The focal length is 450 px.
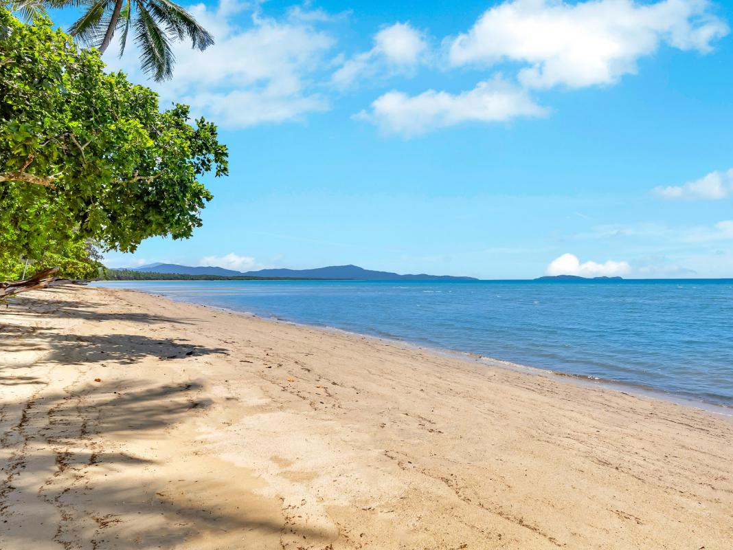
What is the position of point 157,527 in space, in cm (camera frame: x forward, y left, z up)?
(383, 170, -208)

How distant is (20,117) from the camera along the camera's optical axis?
373 inches

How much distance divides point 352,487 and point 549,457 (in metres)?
2.87

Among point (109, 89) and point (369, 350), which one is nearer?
point (109, 89)

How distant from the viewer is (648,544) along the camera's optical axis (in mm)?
3833

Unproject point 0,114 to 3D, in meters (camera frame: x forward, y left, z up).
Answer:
(10.38, 7.94, 3.50)

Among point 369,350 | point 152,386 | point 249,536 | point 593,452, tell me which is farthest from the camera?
point 369,350

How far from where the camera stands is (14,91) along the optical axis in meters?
9.71

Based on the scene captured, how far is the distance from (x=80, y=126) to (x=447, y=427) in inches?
367

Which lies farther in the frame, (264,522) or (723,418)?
(723,418)

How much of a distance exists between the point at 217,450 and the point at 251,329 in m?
16.5

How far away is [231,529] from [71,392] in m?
5.52

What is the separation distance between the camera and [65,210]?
40.6 ft

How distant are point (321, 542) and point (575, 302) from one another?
67510mm

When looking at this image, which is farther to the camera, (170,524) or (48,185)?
(48,185)

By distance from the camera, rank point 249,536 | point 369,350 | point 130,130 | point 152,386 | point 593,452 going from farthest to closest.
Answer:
point 369,350 > point 130,130 > point 152,386 > point 593,452 > point 249,536

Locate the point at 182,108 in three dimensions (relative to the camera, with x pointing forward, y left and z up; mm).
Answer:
(13165, 5185, 4732)

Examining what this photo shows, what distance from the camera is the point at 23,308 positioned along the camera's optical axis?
889 inches

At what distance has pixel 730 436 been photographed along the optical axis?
820 cm

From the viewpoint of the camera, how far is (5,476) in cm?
459

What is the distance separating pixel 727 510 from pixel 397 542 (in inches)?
151

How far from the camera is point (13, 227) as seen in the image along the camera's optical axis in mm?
12804

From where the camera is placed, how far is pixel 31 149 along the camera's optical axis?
8.97m
